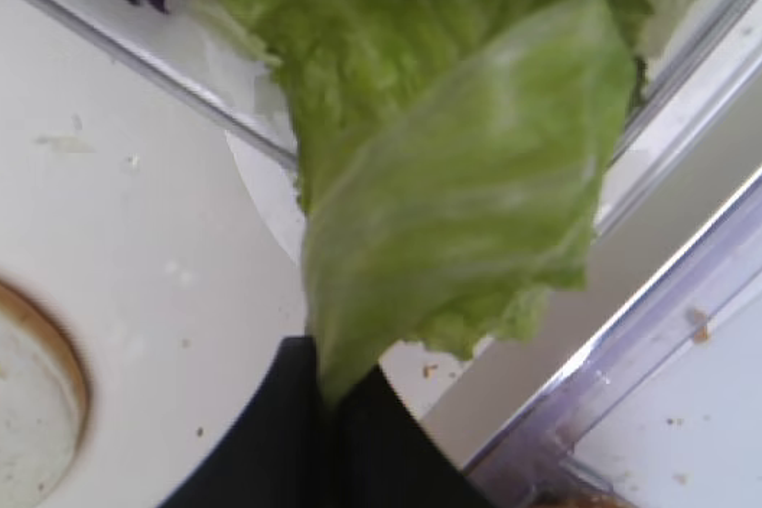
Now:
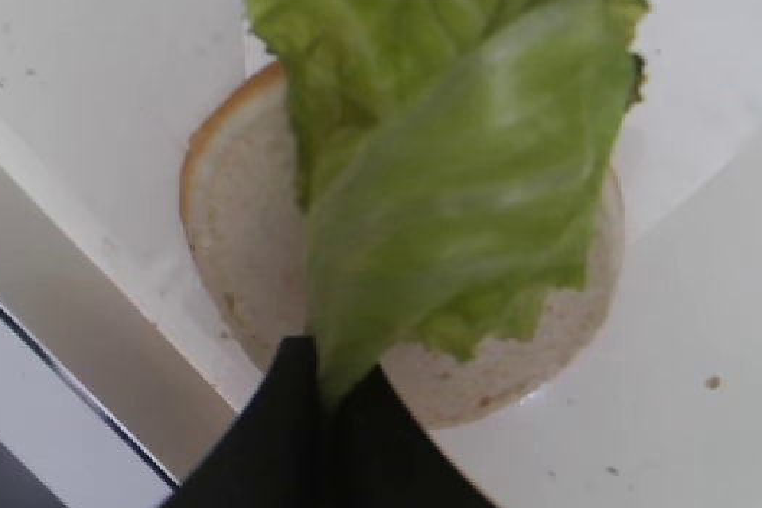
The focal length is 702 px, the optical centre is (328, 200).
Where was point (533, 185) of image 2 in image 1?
moved
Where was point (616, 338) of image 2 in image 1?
[126, 423]
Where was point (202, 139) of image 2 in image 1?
out of view
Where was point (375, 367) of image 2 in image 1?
on the gripper
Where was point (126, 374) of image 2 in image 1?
out of view
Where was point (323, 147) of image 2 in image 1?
moved
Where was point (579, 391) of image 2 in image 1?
[124, 463]
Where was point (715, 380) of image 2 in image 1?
[199, 434]
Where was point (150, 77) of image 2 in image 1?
out of view
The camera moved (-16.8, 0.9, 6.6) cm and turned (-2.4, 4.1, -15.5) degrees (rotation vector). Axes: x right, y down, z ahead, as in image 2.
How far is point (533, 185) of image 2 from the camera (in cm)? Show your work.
Match in image 1: it moved, so can't triangulate
Estimated depth ≈ 9.5 cm
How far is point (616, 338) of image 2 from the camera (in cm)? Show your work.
Match in image 1: (126, 423)
Lens distortion: small
With the camera's turn undone = (126, 423) rotated by (2.4, -4.1, 15.5) degrees = (24, 327)
Parallax in x = 24 − 616 = -592 px
Pixels from centre = 24 − 328 = -304 px
Depth = (focal length × move right − pixels from centre × move ahead) ÷ parallax = (702 × (-16.8) − (-304) × 6.6) ÷ (-592) = (-11793.6 − (-2006.4)) ÷ (-592) = -9787.2 ÷ (-592) = 16.5 cm
